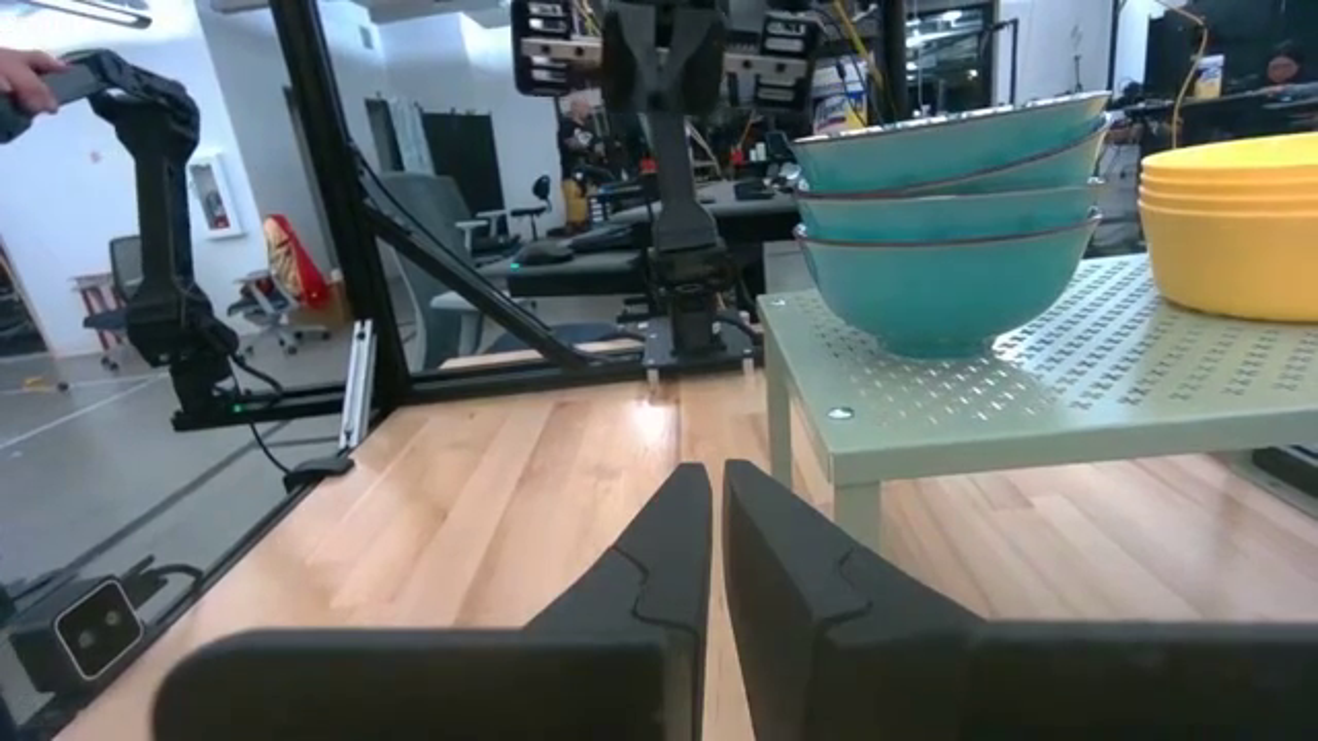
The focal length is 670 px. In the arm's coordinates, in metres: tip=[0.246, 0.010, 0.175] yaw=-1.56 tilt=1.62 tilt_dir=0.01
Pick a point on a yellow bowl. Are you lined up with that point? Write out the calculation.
Yellow bowl: at (1232, 260)
Where the gripper would land if lowered straight down: below the image
Error right in the image ≈ 0.224 m
Error up in the image ≈ 0.174 m
Image right, in the arm's axes = (cos(yaw), sin(yaw)) = (cos(-1.56), sin(-1.56)) = (0.011, -1.000)
Image up, in the arm's axes = (-sin(yaw), cos(yaw)) = (1.000, 0.011)
Move = error right × image right + error up × image up = 0.224 × (0.011, -1.000) + 0.174 × (1.000, 0.011) = (0.176, -0.222) m
New position = tip + move = (0.246, 0.010) + (0.176, -0.222) = (0.422, -0.212) m
Length of the move = √(0.176² + (-0.222)²) = 0.283 m
Lined up (within 0.02 m)? 0.283 ≥ 0.02, so no
